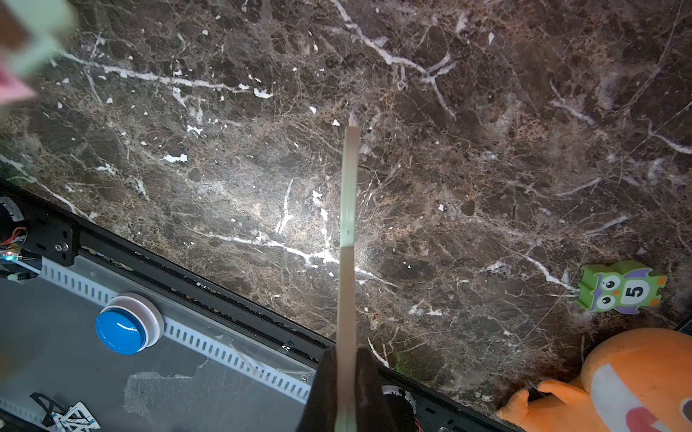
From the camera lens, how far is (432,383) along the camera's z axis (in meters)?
0.36

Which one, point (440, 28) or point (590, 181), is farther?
point (590, 181)

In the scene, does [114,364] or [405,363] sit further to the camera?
[114,364]

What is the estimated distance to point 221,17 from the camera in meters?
0.25

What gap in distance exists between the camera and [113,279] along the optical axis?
364 mm

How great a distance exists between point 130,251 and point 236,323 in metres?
0.18

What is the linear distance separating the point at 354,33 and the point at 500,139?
17.9 cm

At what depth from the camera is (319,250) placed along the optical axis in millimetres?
315

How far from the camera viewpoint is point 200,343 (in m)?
0.38

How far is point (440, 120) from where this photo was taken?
0.25 meters

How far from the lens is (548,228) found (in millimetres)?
274

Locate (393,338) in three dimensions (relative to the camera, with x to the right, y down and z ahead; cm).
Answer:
(7.0, 14.9, 34.1)

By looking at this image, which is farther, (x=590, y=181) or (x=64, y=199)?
(x=64, y=199)

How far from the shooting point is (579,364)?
0.32 metres

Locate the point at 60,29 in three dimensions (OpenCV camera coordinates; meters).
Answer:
(-0.312, -0.203, 0.270)

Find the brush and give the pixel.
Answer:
[347, 186]

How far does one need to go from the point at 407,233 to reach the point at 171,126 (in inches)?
12.07

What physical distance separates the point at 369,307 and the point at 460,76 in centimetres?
27.1
